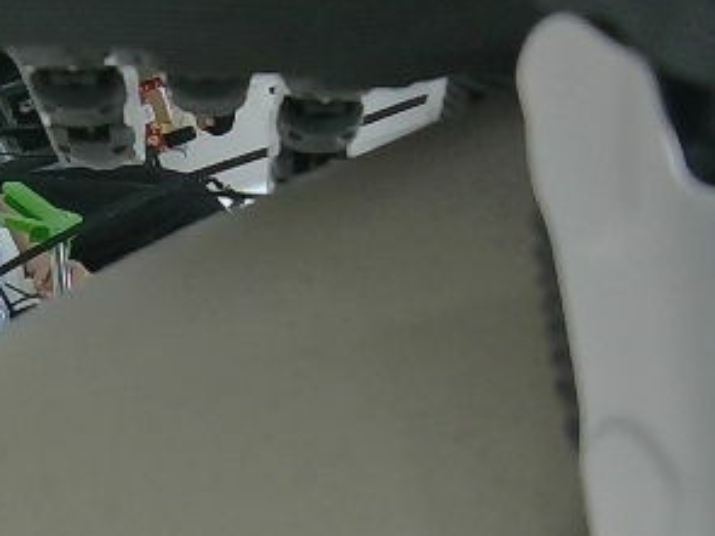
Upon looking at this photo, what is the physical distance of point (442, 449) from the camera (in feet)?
0.345

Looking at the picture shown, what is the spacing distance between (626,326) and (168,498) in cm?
5.2

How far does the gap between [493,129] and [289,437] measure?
0.036m

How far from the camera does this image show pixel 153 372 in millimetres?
113

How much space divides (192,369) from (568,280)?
0.043 m

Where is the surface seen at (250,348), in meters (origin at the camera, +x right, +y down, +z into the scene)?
(-0.010, 0.008, 0.110)

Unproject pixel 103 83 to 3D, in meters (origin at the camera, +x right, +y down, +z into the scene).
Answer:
(-0.033, -0.024, 0.146)

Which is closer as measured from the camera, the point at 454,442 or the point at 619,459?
the point at 619,459

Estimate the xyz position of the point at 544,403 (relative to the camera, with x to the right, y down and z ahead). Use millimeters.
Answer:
(17, 12, 104)

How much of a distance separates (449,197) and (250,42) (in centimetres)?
2.7

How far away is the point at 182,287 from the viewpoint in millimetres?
117

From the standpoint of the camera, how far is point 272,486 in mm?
108

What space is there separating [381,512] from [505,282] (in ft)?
0.080

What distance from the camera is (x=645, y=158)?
0.076 metres

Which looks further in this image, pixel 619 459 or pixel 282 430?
pixel 282 430

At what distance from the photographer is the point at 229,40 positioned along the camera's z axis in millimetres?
93

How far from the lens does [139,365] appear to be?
0.373ft

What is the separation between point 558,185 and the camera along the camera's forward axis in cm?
8.2

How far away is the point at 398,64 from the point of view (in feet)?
0.320

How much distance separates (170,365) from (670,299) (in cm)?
5.3
